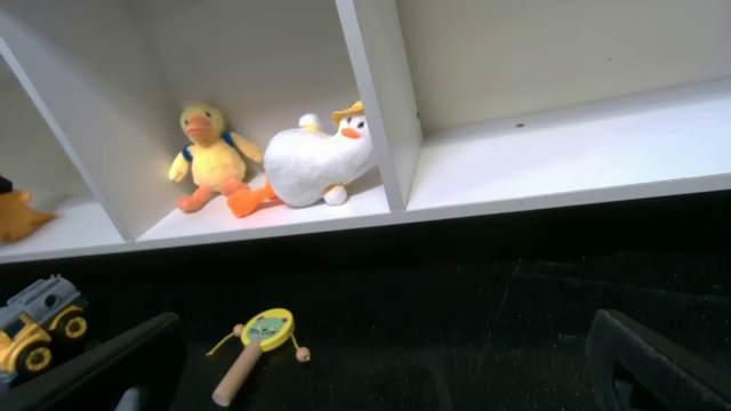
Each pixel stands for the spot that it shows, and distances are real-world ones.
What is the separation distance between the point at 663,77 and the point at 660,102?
4.8cm

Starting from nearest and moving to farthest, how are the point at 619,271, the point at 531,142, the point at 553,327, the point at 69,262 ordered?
the point at 553,327
the point at 619,271
the point at 531,142
the point at 69,262

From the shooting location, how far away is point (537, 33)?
0.403 meters

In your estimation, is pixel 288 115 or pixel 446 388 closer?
pixel 446 388

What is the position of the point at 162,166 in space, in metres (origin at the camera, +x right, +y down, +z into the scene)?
(-0.251, -0.054, 0.466)

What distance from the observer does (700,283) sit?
283 millimetres

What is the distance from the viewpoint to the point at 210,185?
46.0 cm

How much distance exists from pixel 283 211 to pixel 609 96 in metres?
0.386

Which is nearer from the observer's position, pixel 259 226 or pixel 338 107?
pixel 259 226

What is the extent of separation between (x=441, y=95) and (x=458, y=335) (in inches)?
11.23

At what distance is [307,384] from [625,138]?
1.129ft

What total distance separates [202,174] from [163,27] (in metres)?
0.182

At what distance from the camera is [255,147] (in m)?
0.487

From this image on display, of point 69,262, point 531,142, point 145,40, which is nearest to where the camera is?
point 531,142

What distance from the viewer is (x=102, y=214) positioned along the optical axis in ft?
1.781

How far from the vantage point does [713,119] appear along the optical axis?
1.048ft

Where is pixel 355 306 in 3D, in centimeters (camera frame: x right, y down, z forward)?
(-0.8, 9.5, 36.3)

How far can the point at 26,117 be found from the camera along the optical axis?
0.610 m

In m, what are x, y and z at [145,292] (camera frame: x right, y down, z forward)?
(-0.292, 0.112, 0.498)

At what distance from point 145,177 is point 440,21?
386mm

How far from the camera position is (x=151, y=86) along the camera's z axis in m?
0.461

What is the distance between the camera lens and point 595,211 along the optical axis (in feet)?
1.276

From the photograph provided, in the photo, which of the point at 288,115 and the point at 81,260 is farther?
the point at 81,260
